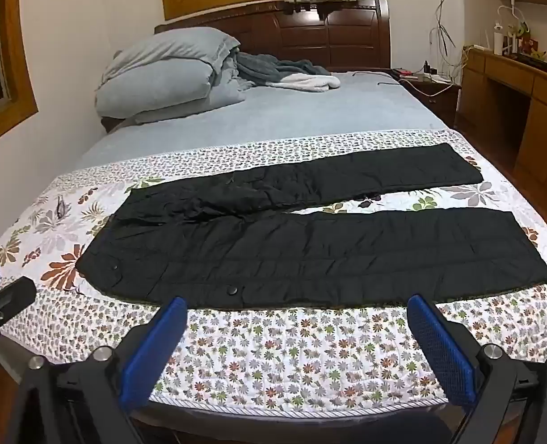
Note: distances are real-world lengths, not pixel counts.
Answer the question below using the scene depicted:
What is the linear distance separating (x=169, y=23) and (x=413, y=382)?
2547 millimetres

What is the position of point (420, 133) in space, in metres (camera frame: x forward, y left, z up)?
(0.813, -0.501, 0.306)

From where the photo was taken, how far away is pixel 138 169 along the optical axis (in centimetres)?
89.5

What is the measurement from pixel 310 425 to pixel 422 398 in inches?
5.87

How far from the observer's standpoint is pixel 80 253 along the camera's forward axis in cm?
56.5

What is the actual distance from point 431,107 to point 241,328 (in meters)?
2.005

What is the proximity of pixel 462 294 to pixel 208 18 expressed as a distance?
230.6cm

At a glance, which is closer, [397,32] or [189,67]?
[189,67]

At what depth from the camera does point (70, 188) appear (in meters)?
0.866

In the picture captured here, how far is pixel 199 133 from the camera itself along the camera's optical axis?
107.2cm

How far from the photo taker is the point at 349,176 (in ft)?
2.106

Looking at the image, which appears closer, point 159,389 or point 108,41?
point 159,389

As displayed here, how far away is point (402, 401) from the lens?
0.265m

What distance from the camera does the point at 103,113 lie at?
4.068 ft

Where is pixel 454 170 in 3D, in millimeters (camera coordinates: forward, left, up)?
(592, -468, 132)

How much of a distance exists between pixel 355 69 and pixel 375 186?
5.297 ft

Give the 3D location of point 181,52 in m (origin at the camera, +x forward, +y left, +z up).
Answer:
(1.135, 0.483, 0.846)

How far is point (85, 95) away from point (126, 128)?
2.730 feet

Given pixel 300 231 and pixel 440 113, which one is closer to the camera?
pixel 300 231

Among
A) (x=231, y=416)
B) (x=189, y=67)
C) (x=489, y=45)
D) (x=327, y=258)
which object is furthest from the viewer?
(x=489, y=45)

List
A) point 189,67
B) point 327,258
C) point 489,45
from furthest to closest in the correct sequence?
point 489,45
point 189,67
point 327,258

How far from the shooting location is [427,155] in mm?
666

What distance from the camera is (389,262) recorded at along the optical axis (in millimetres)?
417
